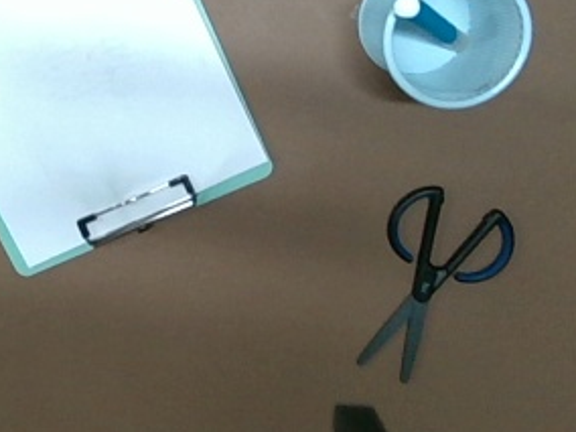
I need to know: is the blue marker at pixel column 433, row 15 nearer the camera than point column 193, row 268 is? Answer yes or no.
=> Yes
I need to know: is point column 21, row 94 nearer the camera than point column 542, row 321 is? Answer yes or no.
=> Yes
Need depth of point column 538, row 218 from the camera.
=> 64.1 centimetres
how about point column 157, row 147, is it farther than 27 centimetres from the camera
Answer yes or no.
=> Yes
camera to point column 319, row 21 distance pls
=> 57.8 centimetres
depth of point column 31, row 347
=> 63.8 centimetres
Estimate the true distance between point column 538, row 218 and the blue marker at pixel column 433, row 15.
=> 21.2 centimetres
